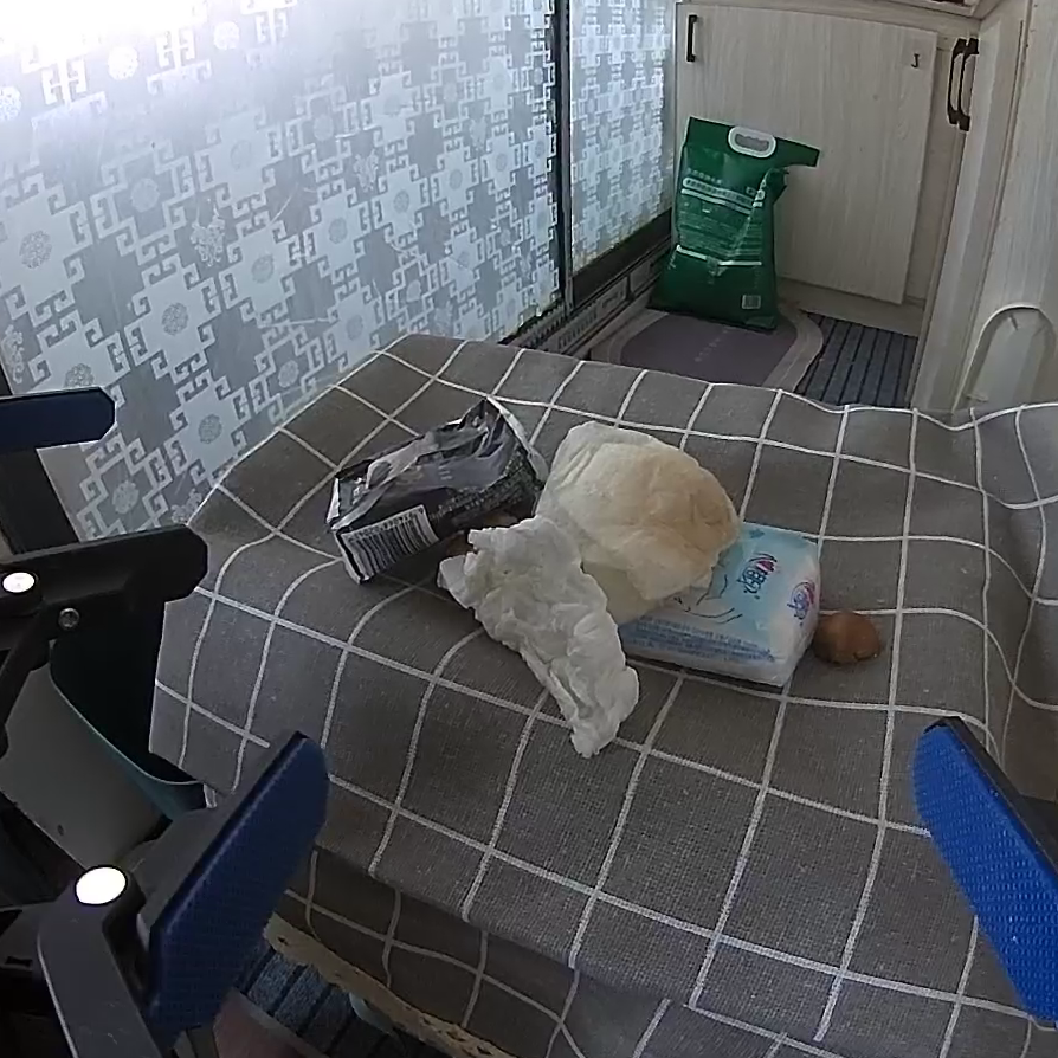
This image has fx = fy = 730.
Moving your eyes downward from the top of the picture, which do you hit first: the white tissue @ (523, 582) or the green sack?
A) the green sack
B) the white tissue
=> A) the green sack
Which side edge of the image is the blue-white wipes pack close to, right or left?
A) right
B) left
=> A) right
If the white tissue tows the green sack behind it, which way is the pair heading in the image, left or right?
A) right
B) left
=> B) left
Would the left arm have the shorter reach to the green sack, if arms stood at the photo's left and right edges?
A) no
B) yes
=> A) no
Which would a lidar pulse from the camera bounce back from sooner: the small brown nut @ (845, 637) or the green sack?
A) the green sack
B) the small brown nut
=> B) the small brown nut
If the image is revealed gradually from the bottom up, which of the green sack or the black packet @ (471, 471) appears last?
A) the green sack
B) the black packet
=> A) the green sack
